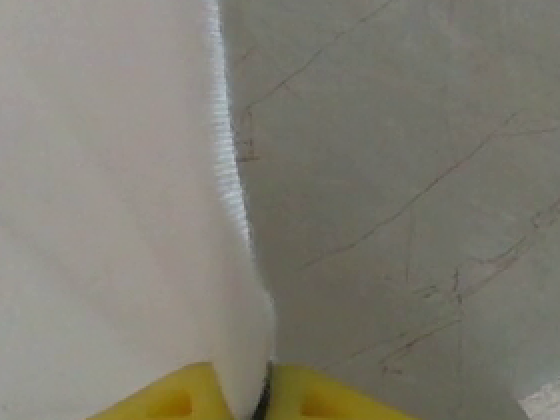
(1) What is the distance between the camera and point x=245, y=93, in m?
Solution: 0.147
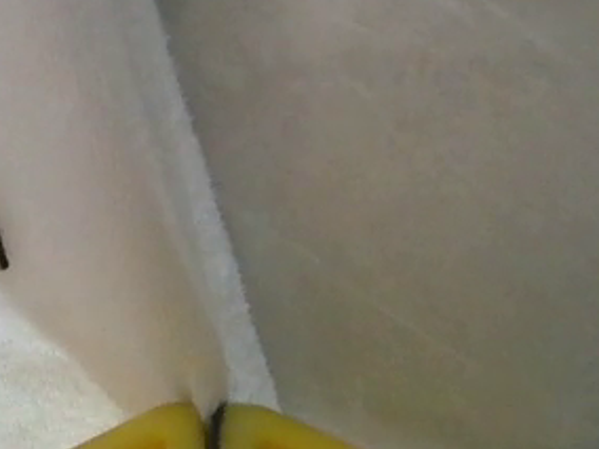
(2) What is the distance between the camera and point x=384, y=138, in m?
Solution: 0.080
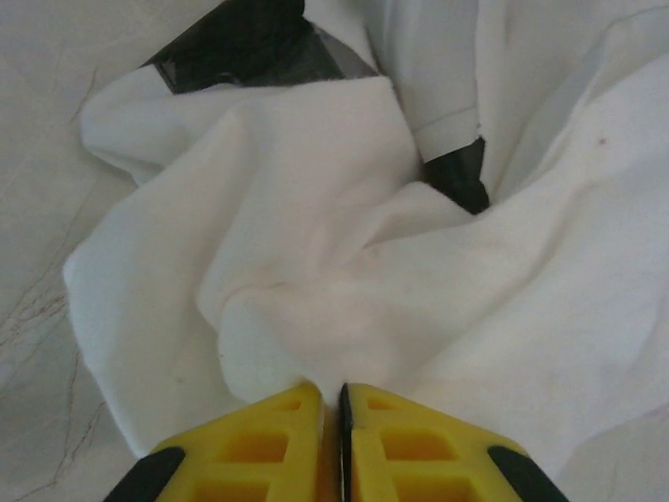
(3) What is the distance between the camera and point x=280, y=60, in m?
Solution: 0.116
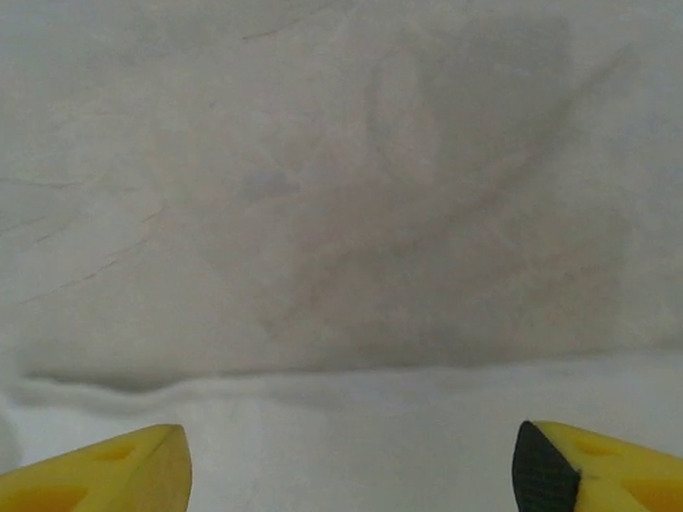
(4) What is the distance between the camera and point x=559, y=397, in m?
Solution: 0.116
